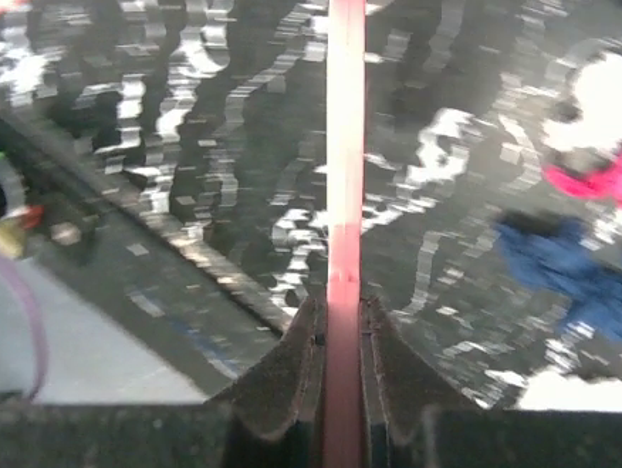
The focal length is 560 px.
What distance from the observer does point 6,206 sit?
476 millimetres

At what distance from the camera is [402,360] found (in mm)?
96

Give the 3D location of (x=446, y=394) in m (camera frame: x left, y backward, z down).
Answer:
(-0.020, -0.081, 0.024)

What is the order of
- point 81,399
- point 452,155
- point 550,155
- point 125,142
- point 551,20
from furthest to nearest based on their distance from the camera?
point 81,399 → point 125,142 → point 452,155 → point 550,155 → point 551,20

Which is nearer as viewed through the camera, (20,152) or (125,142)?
(125,142)

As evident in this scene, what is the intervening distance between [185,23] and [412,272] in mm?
207

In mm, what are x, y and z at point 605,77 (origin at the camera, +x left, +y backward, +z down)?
(-138, -250, -73)

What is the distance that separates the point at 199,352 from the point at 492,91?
337 mm

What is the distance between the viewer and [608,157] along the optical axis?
0.266 meters

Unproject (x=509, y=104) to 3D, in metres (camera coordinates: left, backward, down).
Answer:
(-0.101, -0.276, -0.066)

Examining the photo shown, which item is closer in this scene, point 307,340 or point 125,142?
point 307,340

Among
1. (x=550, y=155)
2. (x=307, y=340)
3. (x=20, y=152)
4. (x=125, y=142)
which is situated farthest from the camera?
(x=20, y=152)

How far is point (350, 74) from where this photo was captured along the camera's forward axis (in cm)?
14.5

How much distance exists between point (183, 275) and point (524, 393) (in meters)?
0.272

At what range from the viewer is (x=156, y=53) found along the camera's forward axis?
1.186 ft

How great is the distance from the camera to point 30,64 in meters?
0.418

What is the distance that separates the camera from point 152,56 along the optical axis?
0.364 meters

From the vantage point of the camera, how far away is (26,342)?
2.026 ft

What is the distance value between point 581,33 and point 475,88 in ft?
0.183

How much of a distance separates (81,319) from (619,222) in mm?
477

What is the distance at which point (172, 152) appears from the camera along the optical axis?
39.6 centimetres

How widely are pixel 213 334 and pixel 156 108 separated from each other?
0.634 feet

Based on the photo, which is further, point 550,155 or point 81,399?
point 81,399
